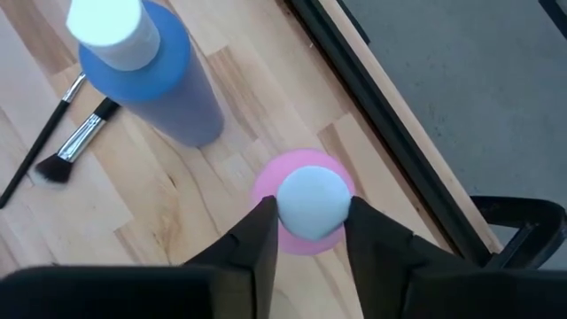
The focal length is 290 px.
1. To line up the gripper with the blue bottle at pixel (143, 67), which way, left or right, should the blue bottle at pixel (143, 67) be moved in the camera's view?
right
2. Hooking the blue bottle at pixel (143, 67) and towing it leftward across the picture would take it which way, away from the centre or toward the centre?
away from the centre
